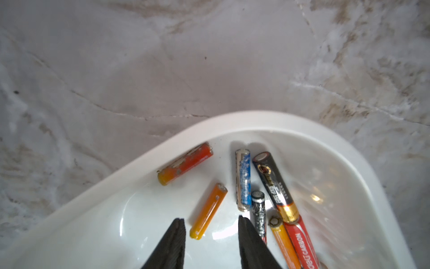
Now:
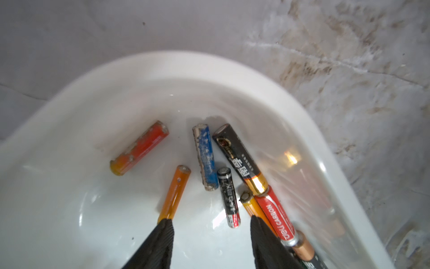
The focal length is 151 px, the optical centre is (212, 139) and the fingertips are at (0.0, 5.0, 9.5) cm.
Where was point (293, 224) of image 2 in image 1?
[317, 256]
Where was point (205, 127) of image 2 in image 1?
[248, 153]
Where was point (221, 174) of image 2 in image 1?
[256, 197]
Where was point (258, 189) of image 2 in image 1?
[289, 216]
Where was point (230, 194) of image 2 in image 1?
[261, 217]
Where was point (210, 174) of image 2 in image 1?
[246, 197]
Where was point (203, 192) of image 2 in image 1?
[234, 211]
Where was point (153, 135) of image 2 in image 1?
[200, 154]
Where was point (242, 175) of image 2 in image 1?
[276, 201]
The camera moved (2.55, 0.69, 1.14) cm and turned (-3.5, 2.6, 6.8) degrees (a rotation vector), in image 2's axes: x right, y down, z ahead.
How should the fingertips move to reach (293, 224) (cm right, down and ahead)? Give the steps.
Same point in image 1: (317, 256)
Lens distortion: small
With the camera's turn undone = (317, 256) rotated by (3.5, -2.6, -6.8) degrees = (315, 227)
Parallax in x = 315 - 293 = 22 px
Pixels from centre = 315 - 212 = 103 px
Depth = (focal length * move right - pixels from centre * move ahead) / parallax = (151 * 2.55 - 103 * 1.14) / 22 = (385.05 - 117.42) / 22 = 267.63 / 22 = 12.2 cm
Right of the camera ~ 6.5 cm
Down from the camera ~ 6.4 cm
Offset = (right, down, depth) - fingertips = (6.5, 6.4, 12.2) - (0.0, 5.0, 9.5) = (6.5, 1.4, 2.7) cm
Would the fingertips close on that exact spot? no
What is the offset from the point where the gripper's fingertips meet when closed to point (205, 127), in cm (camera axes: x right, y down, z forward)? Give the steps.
Same point in image 1: (248, 153)
Lens distortion: small
With the camera's turn undone = (248, 153) rotated by (3.5, -2.6, -6.8) degrees = (242, 140)
Parallax in x = 242 - 205 = 37 px
Pixels from centre = 242 - 212 = 30 px
Depth = (focal length * move right - pixels from centre * move ahead) / parallax = (151 * 2.55 - 30 * 1.14) / 37 = (385.05 - 34.2) / 37 = 350.85 / 37 = 9.5 cm
Right of the camera = (x - centre x) * depth / focal length = (205 - 212) * 9.5 / 151 = -0.4 cm
Down from the camera = (y - centre y) * depth / focal length = (127 - 139) * 9.5 / 151 = -0.8 cm
Offset = (right, down, depth) - fingertips = (-0.4, -0.8, 9.5) - (0.0, 5.0, 9.5) = (-0.4, -5.8, 0.0) cm
Would the fingertips close on that exact spot? no
